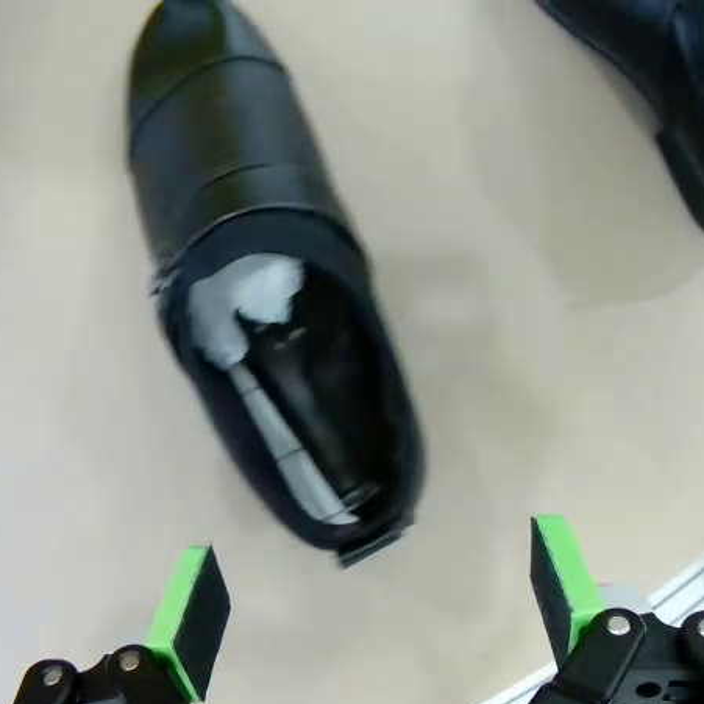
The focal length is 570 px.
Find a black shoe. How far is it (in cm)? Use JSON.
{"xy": [233, 186], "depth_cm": 17.6}
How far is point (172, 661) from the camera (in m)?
0.11
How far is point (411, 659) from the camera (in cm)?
28.6
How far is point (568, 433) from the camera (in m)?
0.28
